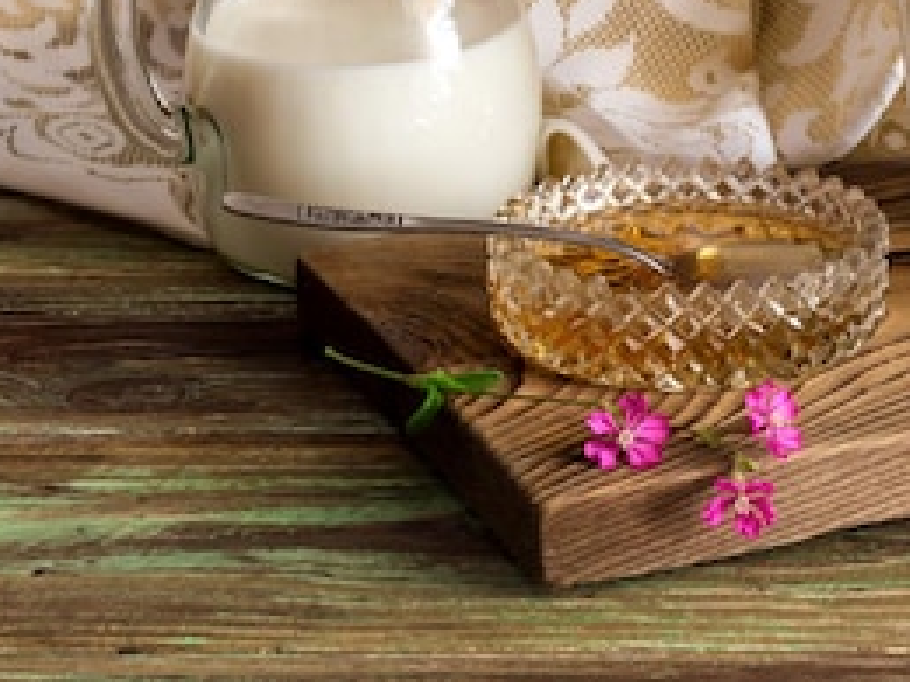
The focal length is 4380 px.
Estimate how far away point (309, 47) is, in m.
1.513
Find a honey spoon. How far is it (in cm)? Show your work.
Position in the image: (523, 229)
Opposite edges: (222, 201), (817, 264)
Span in pixels = sqrt((817 - 222)^2 + (264 - 201)^2) = 598 px
Actual span: about 19.5 cm
Depth = focal length * actual span / span in pixels = 4380 * 19.5 / 598 = 142.8 cm
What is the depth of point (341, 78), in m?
1.501
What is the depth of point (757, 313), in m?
1.384
